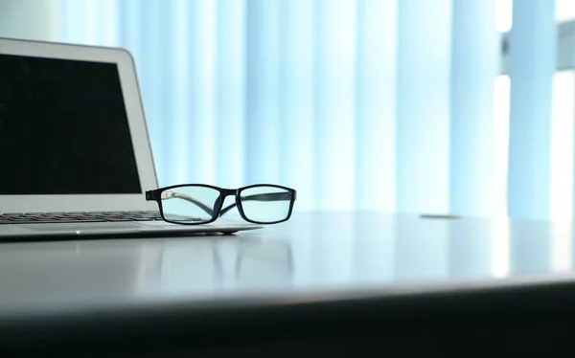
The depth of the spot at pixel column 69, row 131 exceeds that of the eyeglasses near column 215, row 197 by 18.1 cm.
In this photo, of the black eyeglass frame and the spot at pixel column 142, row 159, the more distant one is the spot at pixel column 142, row 159.
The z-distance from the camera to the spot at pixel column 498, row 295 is 55.8 cm.
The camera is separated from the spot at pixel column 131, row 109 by 108.9 cm.
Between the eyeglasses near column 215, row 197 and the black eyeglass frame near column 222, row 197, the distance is 1.3 cm.
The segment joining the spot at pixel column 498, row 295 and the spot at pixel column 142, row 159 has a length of 59.0 cm.
